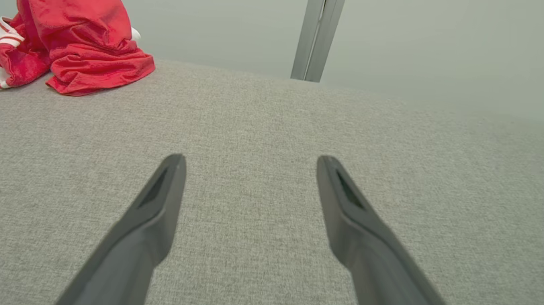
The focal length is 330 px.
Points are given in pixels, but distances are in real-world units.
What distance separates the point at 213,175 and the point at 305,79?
58.6 cm

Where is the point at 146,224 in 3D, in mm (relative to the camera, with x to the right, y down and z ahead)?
(-30, 17, 75)

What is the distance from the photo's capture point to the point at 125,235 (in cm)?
7.1

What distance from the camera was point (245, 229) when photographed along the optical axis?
224mm

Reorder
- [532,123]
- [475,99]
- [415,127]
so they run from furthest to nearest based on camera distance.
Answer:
[475,99] > [532,123] > [415,127]

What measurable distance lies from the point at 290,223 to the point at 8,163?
0.218 meters

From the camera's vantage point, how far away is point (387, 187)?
0.288 m

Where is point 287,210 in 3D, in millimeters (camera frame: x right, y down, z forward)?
(11, 43, 244)

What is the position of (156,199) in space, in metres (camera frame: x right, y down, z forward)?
(-0.030, 0.012, 0.083)

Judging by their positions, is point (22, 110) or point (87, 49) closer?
point (22, 110)

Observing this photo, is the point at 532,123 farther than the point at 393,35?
No

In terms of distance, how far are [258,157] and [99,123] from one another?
150 mm

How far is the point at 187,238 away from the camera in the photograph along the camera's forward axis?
0.685 feet

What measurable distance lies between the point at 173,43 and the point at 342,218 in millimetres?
741

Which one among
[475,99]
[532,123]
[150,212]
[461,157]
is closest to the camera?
[150,212]

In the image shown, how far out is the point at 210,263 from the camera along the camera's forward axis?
19.9 cm

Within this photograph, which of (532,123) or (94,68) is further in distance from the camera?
(532,123)

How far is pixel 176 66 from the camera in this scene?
43.2cm

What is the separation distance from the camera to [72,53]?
322mm

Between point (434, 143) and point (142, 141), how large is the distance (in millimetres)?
301

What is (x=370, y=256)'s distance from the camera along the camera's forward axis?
0.073m

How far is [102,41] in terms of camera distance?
336mm
